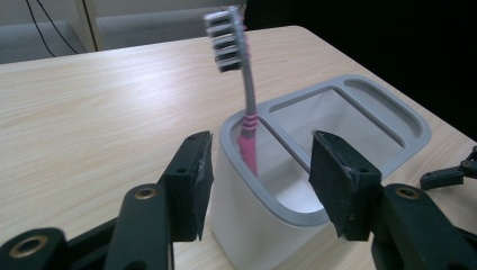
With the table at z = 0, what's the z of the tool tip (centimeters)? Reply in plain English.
The fingertips are 12.4cm off the table.
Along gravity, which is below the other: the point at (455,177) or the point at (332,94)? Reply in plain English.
The one that's lower is the point at (455,177).
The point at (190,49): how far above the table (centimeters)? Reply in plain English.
Relative to the table, the height of the point at (190,49) is 0.0cm.
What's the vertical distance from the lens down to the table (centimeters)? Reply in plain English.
The camera is 20.9cm above the table.
